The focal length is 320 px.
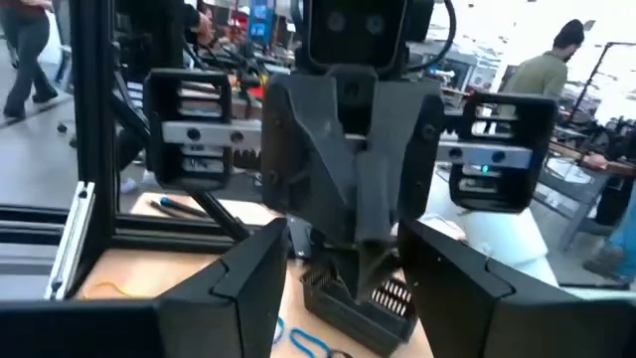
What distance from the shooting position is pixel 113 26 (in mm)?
389

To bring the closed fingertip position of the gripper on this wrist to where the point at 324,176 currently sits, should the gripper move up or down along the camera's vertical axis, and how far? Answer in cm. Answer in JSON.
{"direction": "up", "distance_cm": 1.9}

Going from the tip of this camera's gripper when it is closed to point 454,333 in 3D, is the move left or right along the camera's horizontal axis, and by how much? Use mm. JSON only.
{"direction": "right", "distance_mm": 21}

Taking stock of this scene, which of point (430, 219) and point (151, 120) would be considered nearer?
point (151, 120)

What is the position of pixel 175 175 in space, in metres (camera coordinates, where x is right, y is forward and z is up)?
(-0.071, 0.161, 0.001)

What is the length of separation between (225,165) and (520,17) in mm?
4170

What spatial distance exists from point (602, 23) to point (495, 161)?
425.3 cm

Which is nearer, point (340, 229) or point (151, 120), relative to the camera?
point (340, 229)

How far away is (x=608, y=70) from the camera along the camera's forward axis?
9.890 ft

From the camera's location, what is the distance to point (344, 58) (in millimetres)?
156

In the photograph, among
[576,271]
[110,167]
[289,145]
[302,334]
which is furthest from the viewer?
[576,271]

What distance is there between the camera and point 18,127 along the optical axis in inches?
110.85

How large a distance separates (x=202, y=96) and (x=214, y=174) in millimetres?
38

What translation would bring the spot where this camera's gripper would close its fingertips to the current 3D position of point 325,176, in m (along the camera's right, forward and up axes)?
(-0.008, -0.021, 0.019)

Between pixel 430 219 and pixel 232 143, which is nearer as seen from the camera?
pixel 232 143

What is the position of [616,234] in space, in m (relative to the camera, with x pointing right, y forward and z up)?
(2.513, 2.680, -0.474)

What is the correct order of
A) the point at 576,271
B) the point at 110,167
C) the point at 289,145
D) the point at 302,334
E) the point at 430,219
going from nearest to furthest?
the point at 289,145
the point at 302,334
the point at 110,167
the point at 430,219
the point at 576,271

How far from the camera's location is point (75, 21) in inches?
14.51

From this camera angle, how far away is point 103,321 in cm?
3.3

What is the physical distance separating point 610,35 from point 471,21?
49.46 inches

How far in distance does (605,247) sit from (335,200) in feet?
12.062

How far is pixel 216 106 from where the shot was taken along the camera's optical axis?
156 millimetres

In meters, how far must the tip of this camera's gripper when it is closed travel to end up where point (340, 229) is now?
0.031

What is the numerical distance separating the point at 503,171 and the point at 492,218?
384 mm

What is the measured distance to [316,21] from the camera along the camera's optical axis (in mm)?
148

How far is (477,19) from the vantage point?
3443mm

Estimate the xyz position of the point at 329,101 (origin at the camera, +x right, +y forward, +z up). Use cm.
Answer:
(0.5, 12.4, 2.9)
